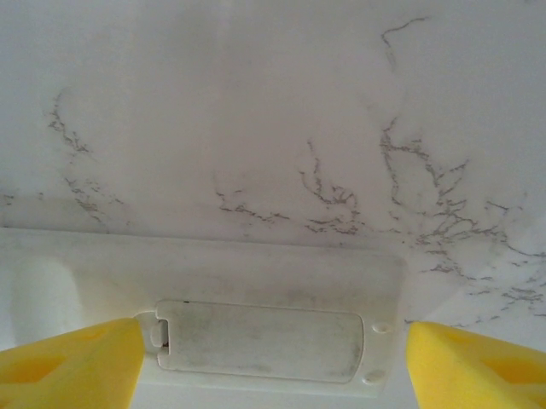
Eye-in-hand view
sensor-to-pixel (39,70) distance (cm) = 10
lens-to-closed battery cover located at (260,339) distance (cm) = 10
camera-to-pixel (229,114) distance (cm) = 10
pixel (260,179) camera distance (cm) = 11
pixel (97,314) camera range (cm) = 10
direct distance pixel (229,114)–the closed battery cover located at (260,339) (cm) = 7
